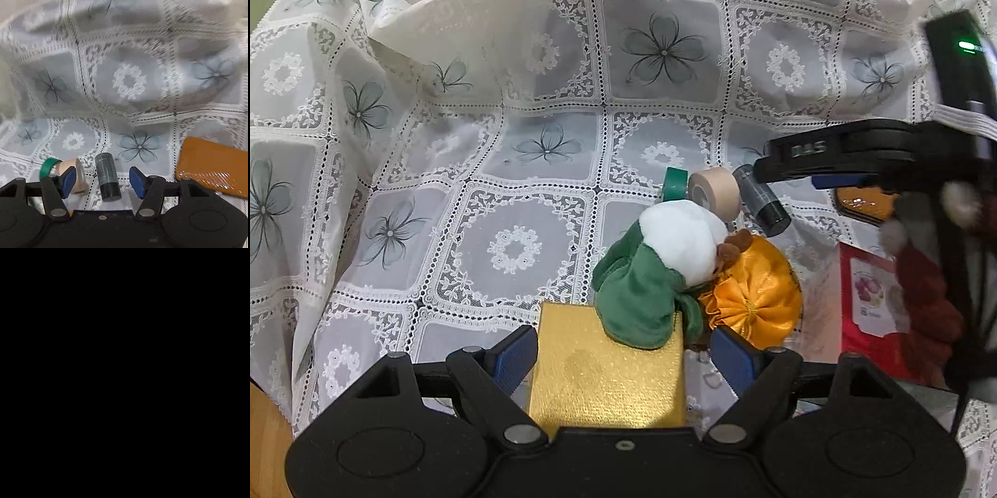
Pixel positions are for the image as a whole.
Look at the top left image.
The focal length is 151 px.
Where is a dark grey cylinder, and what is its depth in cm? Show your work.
Location: (108, 177)
Edges: (97, 179), (117, 175)
Apparent size = √((117 - 97)² + (179 - 175)²) = 20 px
True size ≈ 2.7 cm
Depth = focal length · true size / apparent size = 151 · 2.7 / 20 = 20.4 cm
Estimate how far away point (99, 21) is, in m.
0.15
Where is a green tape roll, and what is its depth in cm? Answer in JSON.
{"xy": [46, 168], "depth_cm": 20.5}
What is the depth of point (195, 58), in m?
0.15
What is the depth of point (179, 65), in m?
0.17
